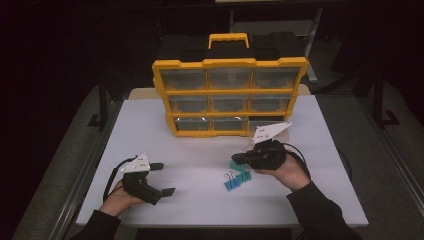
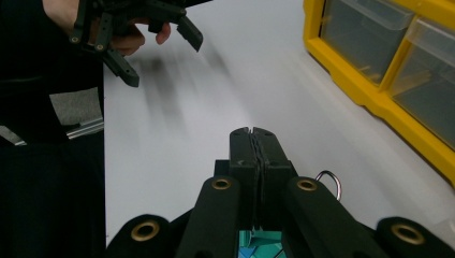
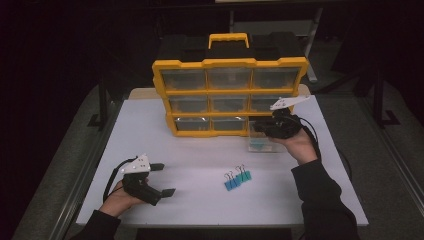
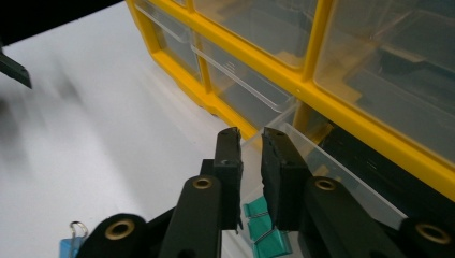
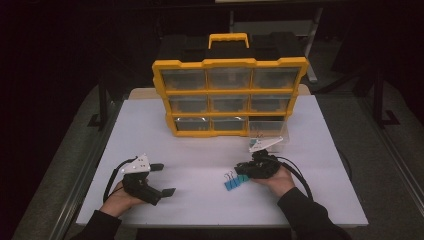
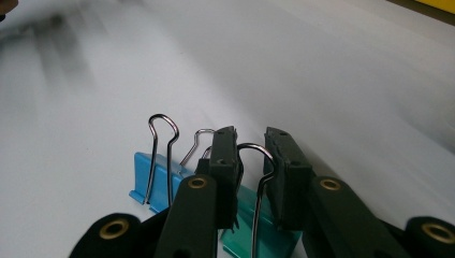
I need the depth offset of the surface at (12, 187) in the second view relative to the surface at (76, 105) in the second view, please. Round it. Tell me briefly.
Close to -111 cm.
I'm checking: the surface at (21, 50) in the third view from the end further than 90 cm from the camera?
No.
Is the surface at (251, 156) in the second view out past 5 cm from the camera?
Yes.
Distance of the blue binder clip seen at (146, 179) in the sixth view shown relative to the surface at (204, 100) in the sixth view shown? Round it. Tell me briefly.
My estimate is 6 cm.
